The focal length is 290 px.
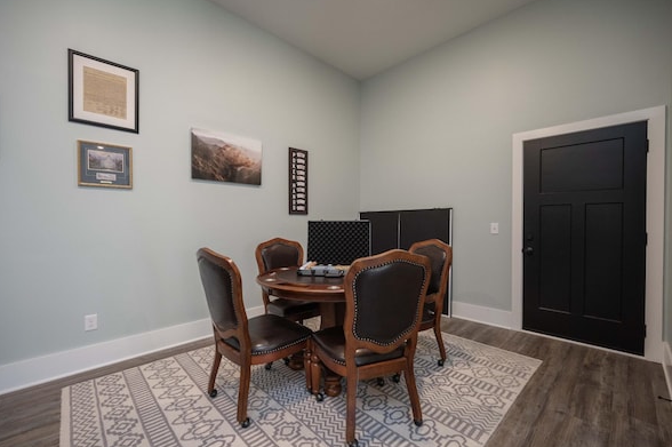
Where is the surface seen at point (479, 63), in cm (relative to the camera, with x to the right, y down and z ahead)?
(170, -189, 341)

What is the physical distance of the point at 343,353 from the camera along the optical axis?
61.8 inches

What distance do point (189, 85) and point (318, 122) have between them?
170 cm

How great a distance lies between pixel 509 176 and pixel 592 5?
5.46 ft

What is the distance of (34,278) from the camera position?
218 centimetres

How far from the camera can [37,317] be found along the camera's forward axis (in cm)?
219

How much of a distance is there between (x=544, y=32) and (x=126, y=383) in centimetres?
489

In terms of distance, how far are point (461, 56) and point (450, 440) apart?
3918 millimetres

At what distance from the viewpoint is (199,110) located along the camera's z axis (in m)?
3.00

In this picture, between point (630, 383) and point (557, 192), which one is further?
point (557, 192)

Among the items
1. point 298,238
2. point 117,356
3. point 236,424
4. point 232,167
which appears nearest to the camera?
point 236,424

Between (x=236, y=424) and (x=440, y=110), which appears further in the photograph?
(x=440, y=110)

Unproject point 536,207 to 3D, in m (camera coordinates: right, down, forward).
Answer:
(2.10, -0.17, 2.98)

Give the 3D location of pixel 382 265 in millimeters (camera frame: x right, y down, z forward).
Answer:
(233, 211, 1439)

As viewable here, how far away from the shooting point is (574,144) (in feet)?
9.04

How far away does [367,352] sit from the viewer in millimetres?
1552

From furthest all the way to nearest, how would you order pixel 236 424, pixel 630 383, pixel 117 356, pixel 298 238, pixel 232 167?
pixel 298 238 > pixel 232 167 > pixel 117 356 > pixel 630 383 > pixel 236 424

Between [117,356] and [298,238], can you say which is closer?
[117,356]

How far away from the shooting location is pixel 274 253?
9.56ft

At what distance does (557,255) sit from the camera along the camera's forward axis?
9.38 ft

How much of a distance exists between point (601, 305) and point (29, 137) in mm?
4889

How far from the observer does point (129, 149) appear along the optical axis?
8.43 feet

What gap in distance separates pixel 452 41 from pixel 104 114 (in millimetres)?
3832
